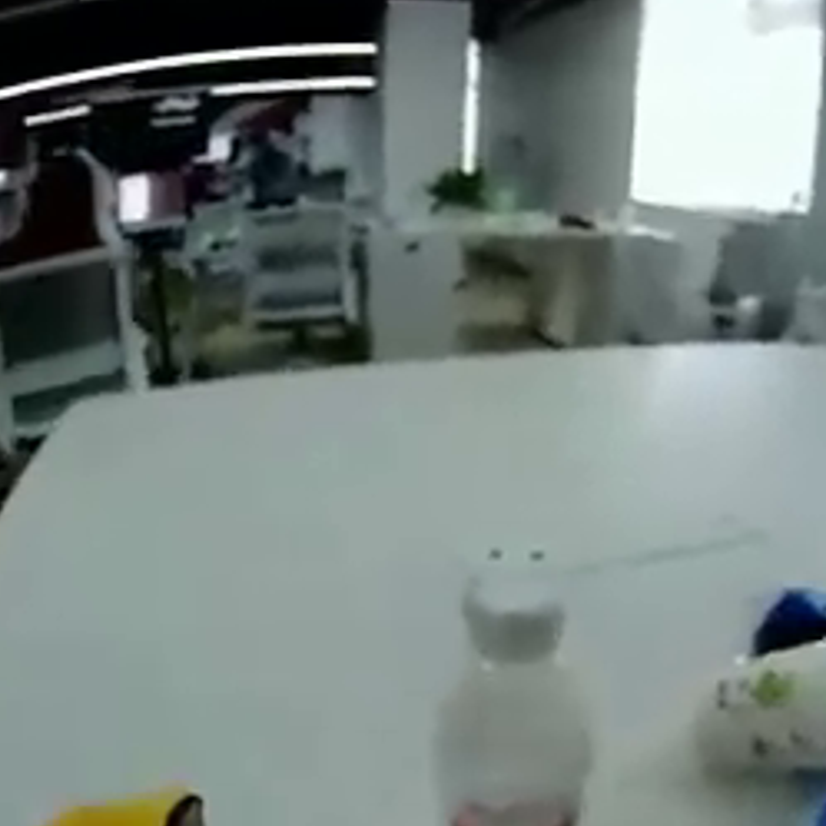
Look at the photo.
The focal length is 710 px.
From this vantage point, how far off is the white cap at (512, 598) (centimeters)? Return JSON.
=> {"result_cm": 21.0}
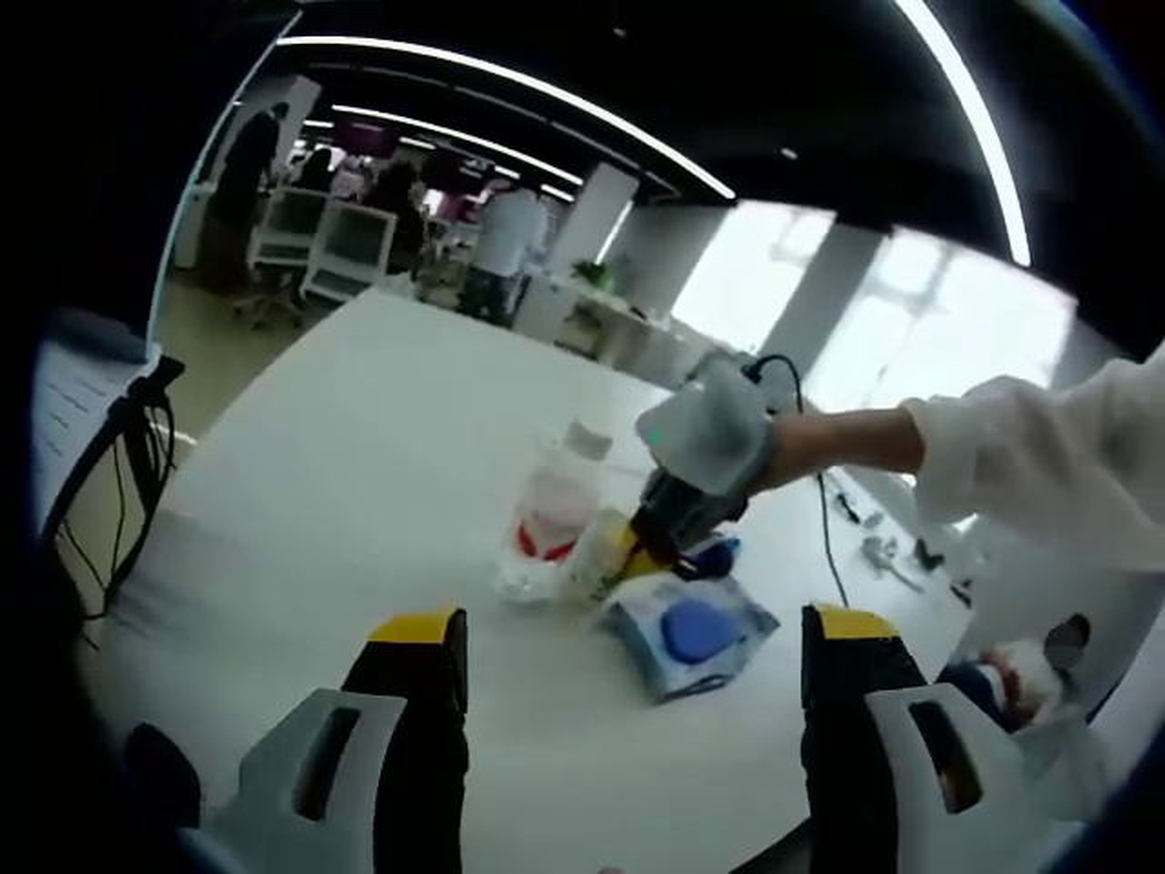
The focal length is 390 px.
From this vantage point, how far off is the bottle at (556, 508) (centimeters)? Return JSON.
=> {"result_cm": 27.3}
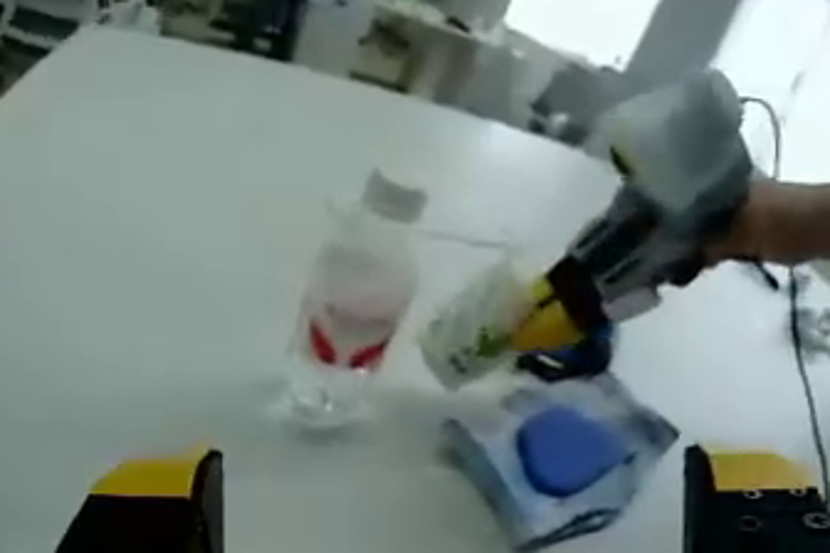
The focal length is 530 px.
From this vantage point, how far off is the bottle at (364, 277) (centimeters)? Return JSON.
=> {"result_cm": 26.9}
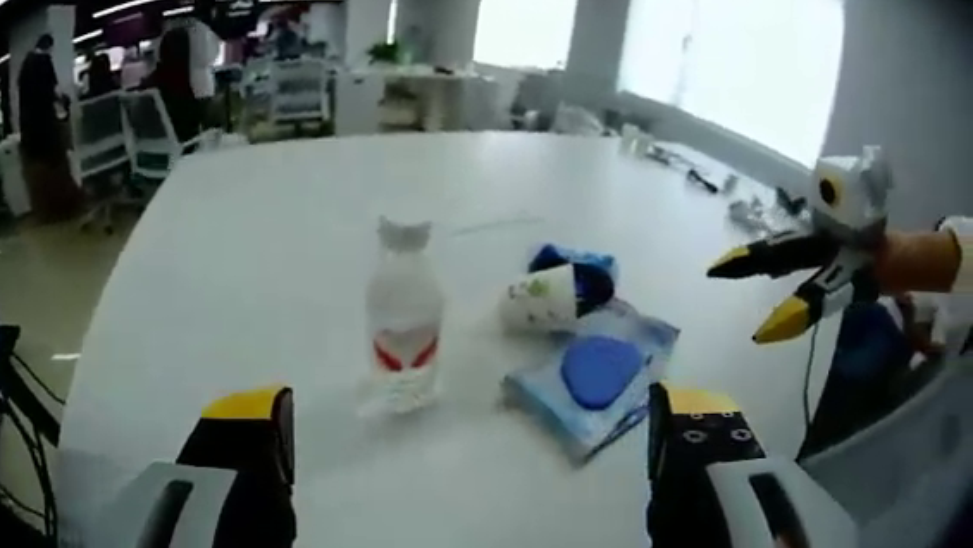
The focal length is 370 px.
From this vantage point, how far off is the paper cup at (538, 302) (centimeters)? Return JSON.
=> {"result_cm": 35.6}
